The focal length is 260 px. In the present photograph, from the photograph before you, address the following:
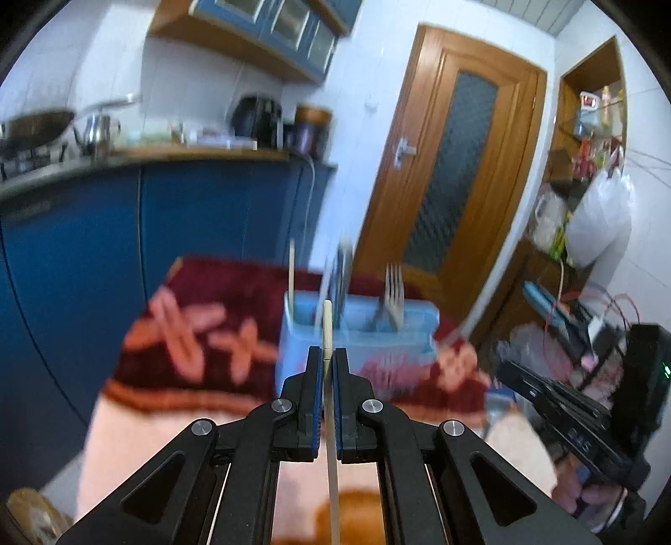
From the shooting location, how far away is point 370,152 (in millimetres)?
1395

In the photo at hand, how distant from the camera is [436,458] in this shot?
0.063m

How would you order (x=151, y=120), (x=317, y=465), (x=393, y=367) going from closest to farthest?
(x=317, y=465), (x=393, y=367), (x=151, y=120)

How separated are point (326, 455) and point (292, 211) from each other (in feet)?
3.972

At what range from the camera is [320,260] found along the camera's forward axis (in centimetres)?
179.3

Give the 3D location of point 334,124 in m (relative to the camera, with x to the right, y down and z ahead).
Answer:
(0.031, -1.016, 1.392)

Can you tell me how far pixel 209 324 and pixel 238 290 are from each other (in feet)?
0.333

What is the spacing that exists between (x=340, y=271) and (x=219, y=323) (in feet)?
0.647

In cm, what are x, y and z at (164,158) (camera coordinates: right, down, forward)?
(-39.0, -30.4, 46.4)

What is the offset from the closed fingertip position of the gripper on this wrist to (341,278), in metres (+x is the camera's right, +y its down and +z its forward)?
(0.012, -0.044, 0.139)

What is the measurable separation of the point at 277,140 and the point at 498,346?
3.902 feet

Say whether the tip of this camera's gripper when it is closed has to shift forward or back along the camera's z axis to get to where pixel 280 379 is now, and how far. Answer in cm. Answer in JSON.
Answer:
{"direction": "forward", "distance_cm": 13.3}

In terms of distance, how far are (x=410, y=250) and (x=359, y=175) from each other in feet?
1.824

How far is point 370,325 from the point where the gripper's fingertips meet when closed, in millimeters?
186

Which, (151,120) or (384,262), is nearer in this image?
(151,120)

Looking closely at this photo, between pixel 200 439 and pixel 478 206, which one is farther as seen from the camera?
pixel 478 206

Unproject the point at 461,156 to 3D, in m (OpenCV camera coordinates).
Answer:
(0.732, -0.730, 1.179)

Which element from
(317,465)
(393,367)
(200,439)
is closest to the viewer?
(200,439)

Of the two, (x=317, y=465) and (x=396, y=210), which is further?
(x=396, y=210)

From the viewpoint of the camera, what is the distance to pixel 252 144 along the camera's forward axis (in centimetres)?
88.3

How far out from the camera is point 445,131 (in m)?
1.142

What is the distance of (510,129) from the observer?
1.003 metres

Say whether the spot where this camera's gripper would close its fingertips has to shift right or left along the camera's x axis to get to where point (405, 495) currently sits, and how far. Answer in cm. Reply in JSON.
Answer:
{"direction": "right", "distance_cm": 1.8}

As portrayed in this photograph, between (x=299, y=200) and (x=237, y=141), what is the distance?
51.1 centimetres

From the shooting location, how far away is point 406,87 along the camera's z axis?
110.5cm

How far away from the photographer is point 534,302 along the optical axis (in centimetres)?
47.2

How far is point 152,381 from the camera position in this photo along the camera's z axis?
22.8 cm
